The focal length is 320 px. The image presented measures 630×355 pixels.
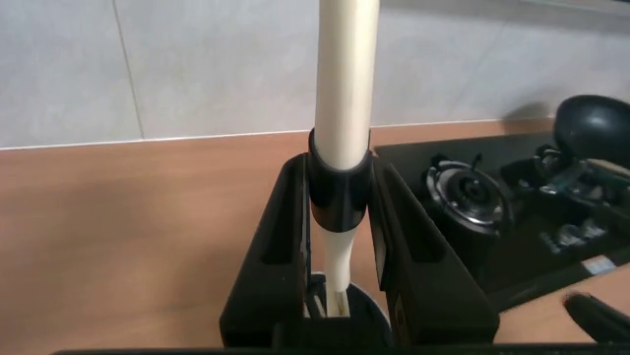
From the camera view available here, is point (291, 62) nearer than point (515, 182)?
Yes

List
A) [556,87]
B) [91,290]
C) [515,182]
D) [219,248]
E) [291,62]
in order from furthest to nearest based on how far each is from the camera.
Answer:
[556,87] > [515,182] > [291,62] > [219,248] > [91,290]

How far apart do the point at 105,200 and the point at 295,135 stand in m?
0.410

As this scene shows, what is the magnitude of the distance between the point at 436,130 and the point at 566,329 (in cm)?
58.1

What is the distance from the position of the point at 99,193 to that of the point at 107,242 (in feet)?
0.316

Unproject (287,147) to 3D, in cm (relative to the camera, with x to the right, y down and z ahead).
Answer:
(-6.2, -7.6, 73.3)

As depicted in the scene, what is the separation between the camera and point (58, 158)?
0.553m

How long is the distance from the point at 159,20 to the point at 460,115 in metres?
0.859

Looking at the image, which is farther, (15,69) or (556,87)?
(556,87)

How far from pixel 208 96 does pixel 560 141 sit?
0.937 meters

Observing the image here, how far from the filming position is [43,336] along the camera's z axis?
1.283ft

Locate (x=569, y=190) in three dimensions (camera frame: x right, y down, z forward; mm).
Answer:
(672, 26, 843)

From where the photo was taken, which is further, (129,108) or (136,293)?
(129,108)

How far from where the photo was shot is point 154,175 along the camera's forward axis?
587mm

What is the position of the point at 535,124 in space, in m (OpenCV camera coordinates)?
(0.753, -0.192, 1.089)

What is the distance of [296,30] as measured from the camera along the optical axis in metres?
0.595

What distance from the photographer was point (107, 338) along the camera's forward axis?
408 millimetres

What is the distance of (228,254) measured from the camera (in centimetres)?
52.7

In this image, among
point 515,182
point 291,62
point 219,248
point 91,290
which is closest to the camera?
point 91,290

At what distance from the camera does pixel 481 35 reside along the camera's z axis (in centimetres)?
76.6

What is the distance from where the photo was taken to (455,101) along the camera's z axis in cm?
93.8

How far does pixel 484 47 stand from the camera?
0.801m

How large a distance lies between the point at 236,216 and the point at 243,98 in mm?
257
